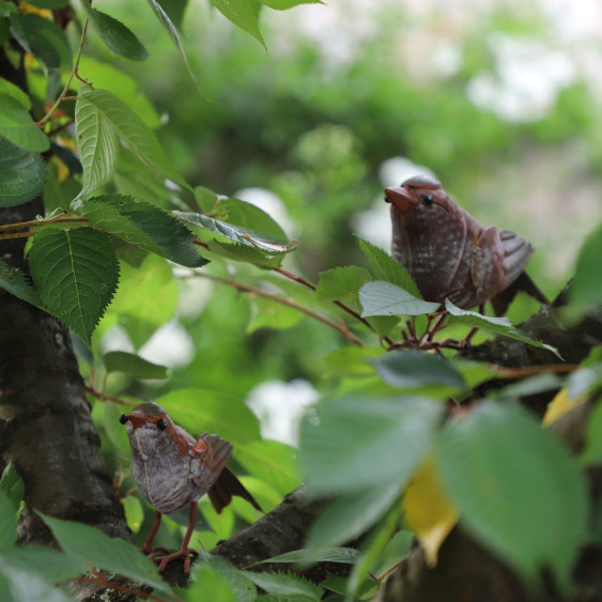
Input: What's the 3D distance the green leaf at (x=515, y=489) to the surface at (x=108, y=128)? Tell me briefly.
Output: approx 497 millimeters
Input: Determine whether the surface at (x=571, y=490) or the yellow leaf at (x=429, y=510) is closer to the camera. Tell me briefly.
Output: Pretty sure it's the surface at (x=571, y=490).
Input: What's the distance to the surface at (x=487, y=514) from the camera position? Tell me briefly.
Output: 558 millimeters from the camera.
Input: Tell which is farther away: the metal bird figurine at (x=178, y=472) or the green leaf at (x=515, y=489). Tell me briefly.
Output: The metal bird figurine sits farther back.
